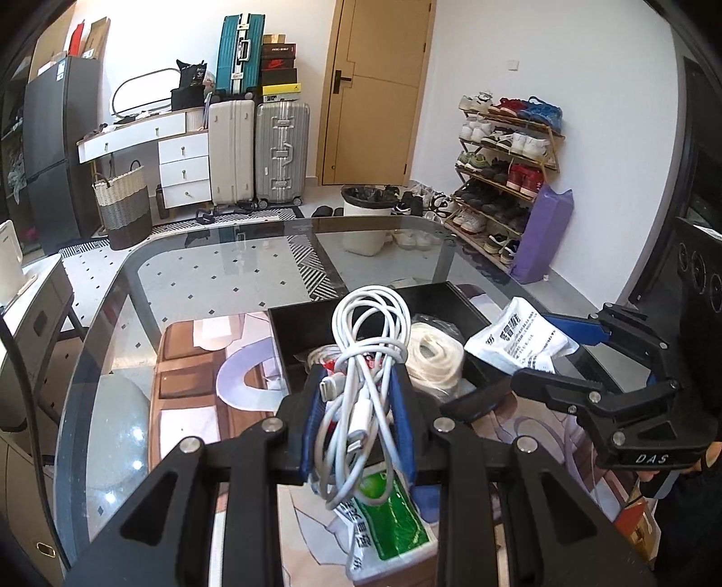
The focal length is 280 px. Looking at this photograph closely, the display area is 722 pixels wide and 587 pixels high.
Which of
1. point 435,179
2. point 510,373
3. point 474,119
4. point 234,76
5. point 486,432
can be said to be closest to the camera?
point 510,373

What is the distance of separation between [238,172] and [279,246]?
144.3cm

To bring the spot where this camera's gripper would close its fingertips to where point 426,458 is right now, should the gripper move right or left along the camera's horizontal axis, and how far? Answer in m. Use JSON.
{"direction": "right", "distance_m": 0.020}

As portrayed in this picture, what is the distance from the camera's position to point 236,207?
1675 millimetres

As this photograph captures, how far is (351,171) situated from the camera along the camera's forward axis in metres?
2.319

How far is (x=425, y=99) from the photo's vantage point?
2014 mm

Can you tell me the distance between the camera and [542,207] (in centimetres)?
113.2

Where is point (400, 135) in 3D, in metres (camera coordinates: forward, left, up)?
(2.229, -0.371, 1.529)

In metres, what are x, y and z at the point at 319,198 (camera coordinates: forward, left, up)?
(2.018, 0.313, 0.782)

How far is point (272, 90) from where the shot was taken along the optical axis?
4.414 ft

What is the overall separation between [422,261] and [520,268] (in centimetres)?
115.5

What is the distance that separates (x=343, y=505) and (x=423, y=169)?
8.677ft

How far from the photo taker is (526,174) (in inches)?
47.34

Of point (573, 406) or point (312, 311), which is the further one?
point (312, 311)

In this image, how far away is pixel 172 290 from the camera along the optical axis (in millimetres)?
329

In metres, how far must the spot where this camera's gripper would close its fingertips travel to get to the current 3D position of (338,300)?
0.103

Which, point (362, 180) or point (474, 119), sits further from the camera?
point (362, 180)

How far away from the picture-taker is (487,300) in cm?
38.5

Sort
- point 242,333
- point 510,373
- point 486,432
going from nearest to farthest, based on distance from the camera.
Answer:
point 510,373 → point 486,432 → point 242,333

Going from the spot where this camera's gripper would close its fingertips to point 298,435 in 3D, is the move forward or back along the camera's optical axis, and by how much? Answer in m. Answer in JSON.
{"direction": "back", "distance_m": 0.053}

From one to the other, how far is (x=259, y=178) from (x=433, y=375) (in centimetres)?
179.8

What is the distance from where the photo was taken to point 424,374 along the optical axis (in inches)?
8.24

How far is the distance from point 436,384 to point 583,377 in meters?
0.261

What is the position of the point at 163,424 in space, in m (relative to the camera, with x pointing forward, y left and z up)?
(0.176, 0.168, -0.106)

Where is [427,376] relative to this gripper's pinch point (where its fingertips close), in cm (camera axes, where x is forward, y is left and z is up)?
(7.8, -5.3, -2.5)

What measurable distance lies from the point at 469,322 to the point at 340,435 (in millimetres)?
189

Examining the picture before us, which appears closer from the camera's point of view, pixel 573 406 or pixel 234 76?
pixel 573 406
